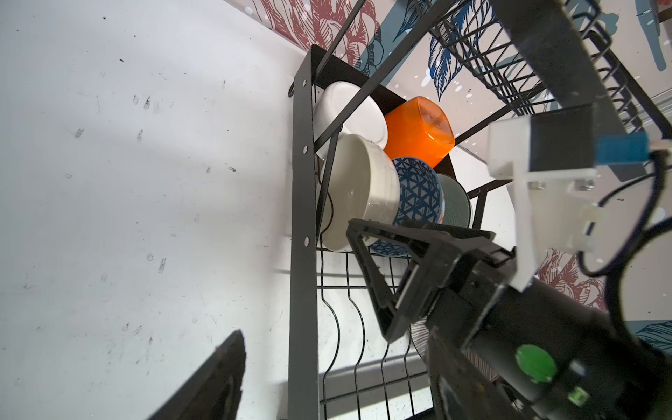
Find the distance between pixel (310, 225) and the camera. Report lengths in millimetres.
211 millimeters
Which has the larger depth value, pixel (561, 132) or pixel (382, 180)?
Pixel (382, 180)
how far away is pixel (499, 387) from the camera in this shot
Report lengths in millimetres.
145 millimeters
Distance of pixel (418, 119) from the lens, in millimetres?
340 millimeters
